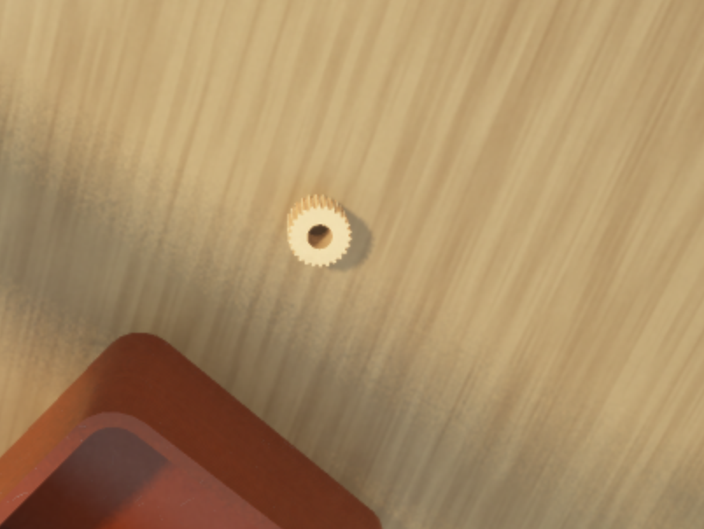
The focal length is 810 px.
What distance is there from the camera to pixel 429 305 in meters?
0.39

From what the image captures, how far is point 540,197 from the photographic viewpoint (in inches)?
14.96

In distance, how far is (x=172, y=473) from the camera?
403 mm

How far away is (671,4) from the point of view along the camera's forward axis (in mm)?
359

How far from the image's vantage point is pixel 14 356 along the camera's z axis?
14.85 inches

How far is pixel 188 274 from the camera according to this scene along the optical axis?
0.37 metres

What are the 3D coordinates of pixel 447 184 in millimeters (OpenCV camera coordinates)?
(43, -36, 373)

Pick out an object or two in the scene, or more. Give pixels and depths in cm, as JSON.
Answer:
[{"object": "gear", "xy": [317, 242], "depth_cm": 36.4}]

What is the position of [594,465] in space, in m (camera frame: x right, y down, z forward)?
(0.129, 0.107, 0.430)

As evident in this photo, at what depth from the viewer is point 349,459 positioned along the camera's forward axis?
1.359 feet

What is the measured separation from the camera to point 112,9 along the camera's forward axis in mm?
335

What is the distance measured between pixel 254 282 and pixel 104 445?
0.374 feet
